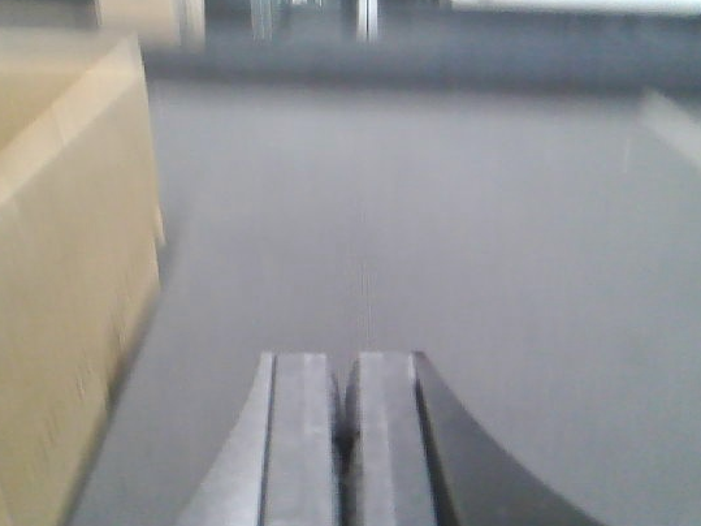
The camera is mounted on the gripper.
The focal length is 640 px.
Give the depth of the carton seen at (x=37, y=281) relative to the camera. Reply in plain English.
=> The carton seen at (x=37, y=281) is at a depth of 313 millimeters.
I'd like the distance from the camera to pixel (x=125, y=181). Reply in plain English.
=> From the viewpoint of this photo, pixel (x=125, y=181) is 441 millimeters away.
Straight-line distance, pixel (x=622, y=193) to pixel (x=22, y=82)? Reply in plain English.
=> Measured point to point, pixel (x=622, y=193) and pixel (x=22, y=82) are 636 millimeters apart.
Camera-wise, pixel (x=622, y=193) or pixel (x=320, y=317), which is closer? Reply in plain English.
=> Looking at pixel (x=622, y=193) and pixel (x=320, y=317), what sits nearer the lens is pixel (x=320, y=317).
